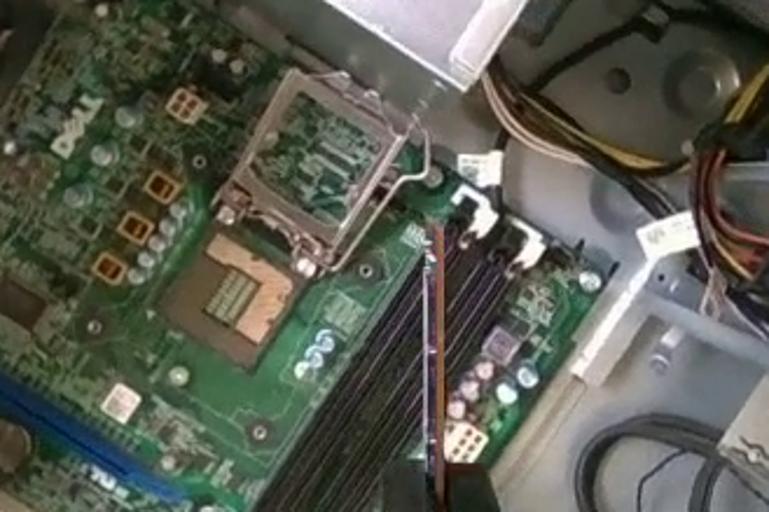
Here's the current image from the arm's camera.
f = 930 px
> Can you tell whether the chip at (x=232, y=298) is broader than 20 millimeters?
Yes
